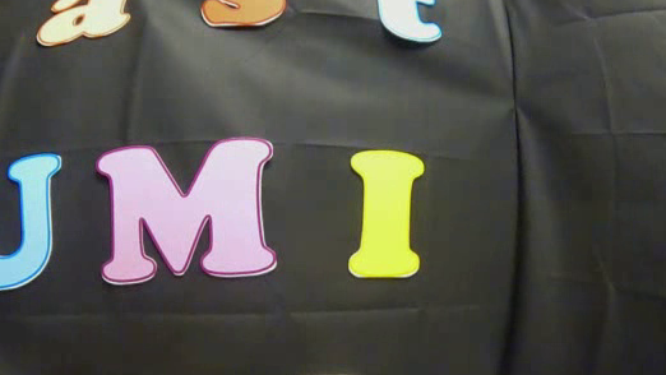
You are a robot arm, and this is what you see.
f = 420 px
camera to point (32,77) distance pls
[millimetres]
Looks like 818mm.
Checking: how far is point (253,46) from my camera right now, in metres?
About 0.965m.
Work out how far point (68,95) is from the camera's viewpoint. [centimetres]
Approximately 83.4cm.
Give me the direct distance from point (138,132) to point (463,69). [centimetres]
approx 88.5cm
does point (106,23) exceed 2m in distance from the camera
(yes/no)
No
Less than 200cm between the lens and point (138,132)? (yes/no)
Yes
